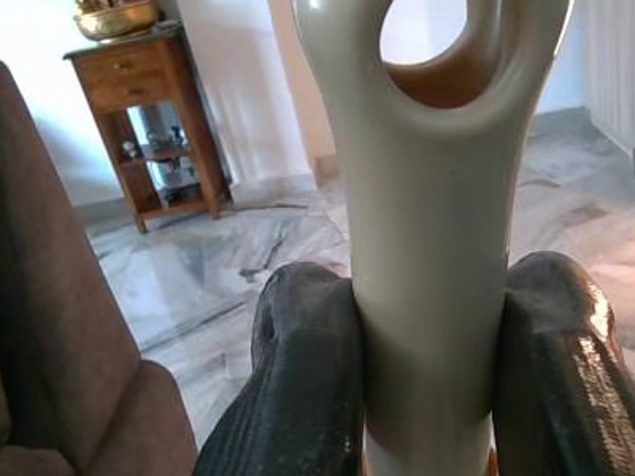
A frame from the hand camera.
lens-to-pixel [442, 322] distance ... 7.8 centimetres.
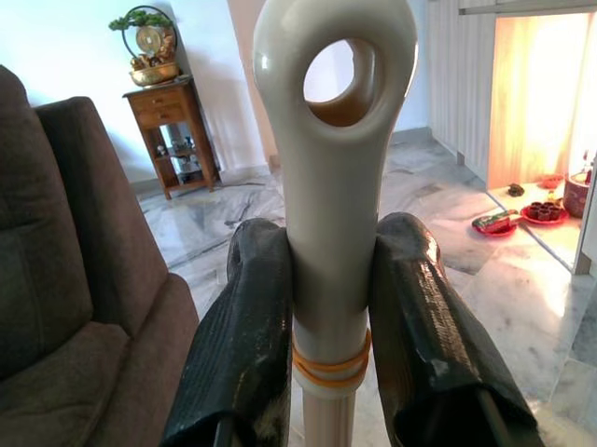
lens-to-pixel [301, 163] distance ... 7.1 centimetres.
